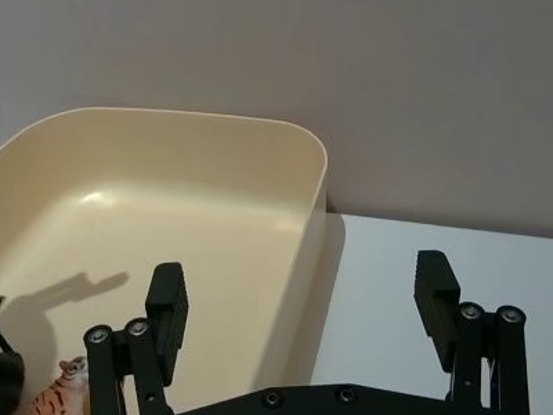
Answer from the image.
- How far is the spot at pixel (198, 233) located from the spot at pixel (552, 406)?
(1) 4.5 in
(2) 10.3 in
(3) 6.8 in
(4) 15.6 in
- 2
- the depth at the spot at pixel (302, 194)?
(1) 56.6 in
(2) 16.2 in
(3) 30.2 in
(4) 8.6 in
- 2
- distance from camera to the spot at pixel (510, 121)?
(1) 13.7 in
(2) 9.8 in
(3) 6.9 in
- 1
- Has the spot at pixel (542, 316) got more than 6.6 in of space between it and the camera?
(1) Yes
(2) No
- 1
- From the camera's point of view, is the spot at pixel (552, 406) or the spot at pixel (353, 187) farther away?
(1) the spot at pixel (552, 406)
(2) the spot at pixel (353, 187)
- 2
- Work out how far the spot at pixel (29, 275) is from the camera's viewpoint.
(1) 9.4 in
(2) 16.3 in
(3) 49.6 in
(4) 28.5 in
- 2
